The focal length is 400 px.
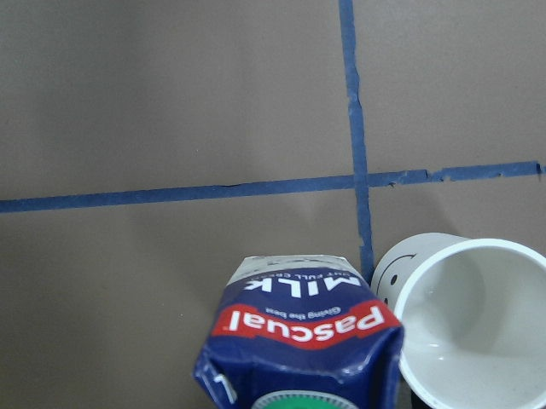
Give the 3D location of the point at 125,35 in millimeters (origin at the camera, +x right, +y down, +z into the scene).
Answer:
(-110, -128, 294)

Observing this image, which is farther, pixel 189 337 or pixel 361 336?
pixel 189 337

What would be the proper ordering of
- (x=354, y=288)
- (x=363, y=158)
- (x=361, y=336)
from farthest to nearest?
1. (x=363, y=158)
2. (x=354, y=288)
3. (x=361, y=336)

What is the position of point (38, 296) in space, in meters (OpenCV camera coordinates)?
(-0.179, 0.068, 0.301)

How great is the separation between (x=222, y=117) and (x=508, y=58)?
0.684ft

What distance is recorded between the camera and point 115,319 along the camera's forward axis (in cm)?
29.8

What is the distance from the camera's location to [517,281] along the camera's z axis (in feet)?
0.763

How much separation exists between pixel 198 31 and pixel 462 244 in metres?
0.230

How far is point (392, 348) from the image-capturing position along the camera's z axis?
137 mm

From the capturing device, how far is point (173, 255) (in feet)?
0.968

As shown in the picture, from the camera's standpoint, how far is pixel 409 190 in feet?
0.936

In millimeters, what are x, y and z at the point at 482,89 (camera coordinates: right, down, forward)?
(148, -83, 281)

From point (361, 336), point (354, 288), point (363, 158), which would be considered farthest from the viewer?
point (363, 158)

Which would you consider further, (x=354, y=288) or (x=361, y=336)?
(x=354, y=288)

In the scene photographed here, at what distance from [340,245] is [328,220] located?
0.82 inches

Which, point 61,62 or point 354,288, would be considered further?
point 61,62

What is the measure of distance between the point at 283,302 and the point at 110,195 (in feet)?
0.614

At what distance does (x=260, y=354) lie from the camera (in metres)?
0.134

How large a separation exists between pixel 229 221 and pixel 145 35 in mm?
151

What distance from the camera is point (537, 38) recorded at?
10.96 inches

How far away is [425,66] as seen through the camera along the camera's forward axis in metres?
0.283

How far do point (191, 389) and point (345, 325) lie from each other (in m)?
0.194

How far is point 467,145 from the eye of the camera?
0.283 m
